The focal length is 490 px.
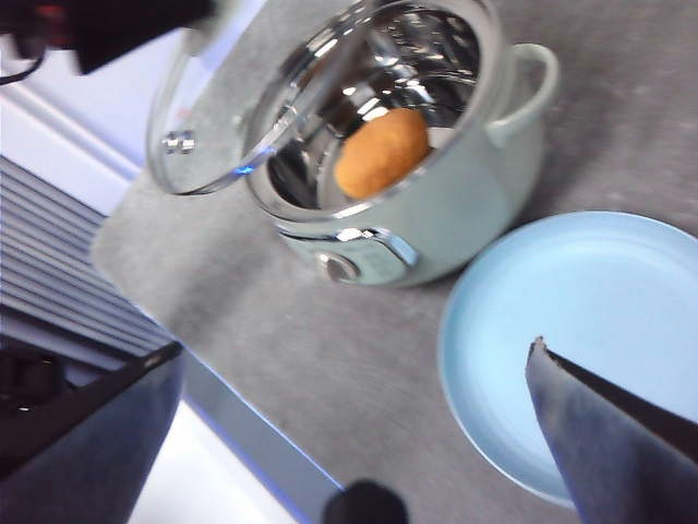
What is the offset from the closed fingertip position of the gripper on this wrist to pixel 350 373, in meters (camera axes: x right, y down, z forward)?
(-0.006, 0.076, 0.306)

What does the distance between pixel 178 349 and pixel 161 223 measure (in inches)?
25.74

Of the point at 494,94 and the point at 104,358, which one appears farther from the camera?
the point at 104,358

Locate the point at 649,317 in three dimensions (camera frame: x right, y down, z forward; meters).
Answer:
(0.196, 0.038, 0.332)

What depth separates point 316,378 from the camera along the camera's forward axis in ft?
1.500

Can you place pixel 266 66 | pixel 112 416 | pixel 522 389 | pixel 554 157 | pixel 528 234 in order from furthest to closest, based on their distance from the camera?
pixel 266 66, pixel 554 157, pixel 528 234, pixel 522 389, pixel 112 416

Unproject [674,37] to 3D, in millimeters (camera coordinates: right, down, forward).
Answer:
(273, -192, 424)

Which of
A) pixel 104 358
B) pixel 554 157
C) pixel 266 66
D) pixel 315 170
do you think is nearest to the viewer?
pixel 554 157

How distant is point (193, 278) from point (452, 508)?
0.420 meters

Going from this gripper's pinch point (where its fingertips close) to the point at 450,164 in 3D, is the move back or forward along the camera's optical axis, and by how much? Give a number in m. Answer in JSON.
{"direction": "forward", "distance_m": 0.193}

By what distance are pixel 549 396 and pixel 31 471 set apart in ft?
0.347

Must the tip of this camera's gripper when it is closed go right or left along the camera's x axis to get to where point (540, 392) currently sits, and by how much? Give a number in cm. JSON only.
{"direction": "right", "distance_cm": 4.6}

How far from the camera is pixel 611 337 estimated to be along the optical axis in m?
0.338

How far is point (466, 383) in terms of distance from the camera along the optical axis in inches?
14.59

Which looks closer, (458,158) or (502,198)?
(458,158)

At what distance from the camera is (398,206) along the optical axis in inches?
13.22

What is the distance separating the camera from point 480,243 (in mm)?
388

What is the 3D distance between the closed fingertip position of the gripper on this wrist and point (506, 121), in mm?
242

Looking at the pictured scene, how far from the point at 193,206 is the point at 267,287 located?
0.233 meters

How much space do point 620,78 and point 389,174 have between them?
0.742 feet

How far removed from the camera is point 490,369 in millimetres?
371

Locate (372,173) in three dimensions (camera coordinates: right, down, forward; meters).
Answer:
(0.012, -0.071, 0.400)

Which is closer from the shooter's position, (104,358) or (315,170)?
(315,170)

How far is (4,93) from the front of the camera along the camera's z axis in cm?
119.5

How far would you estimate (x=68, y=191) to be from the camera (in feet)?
4.472

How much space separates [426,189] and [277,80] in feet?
0.747

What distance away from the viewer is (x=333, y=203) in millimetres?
451
